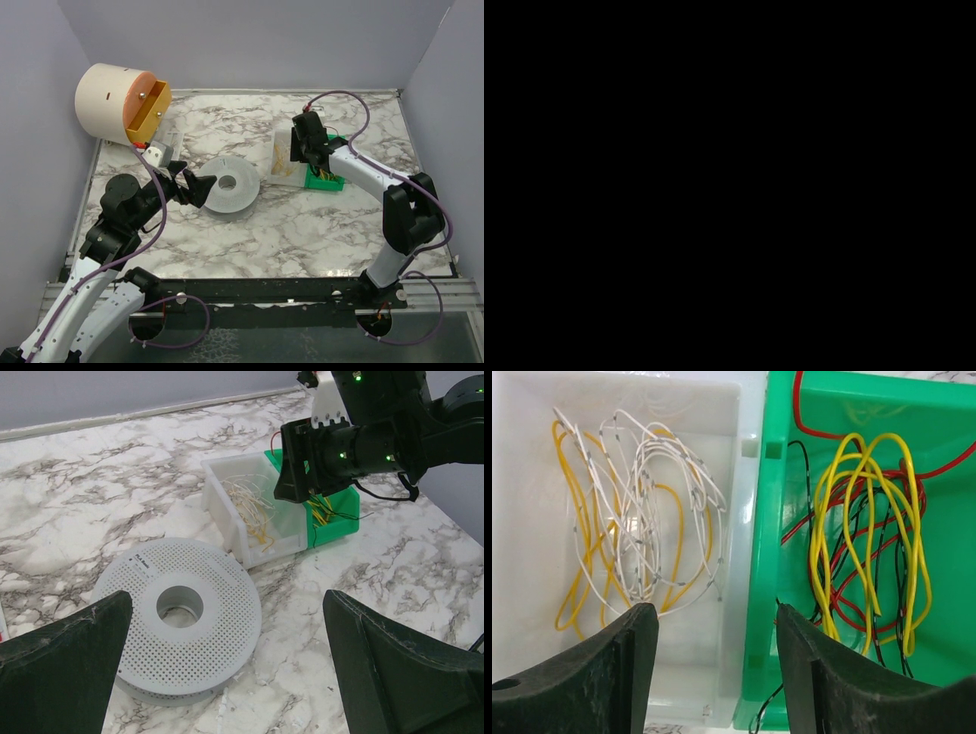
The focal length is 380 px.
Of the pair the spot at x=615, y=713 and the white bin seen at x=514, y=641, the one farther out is the white bin seen at x=514, y=641.
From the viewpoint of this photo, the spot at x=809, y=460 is 8.9 inches away.
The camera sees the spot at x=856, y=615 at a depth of 9.2 inches.
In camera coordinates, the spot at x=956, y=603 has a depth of 7.6 inches.
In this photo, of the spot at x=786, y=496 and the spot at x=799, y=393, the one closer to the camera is the spot at x=799, y=393.
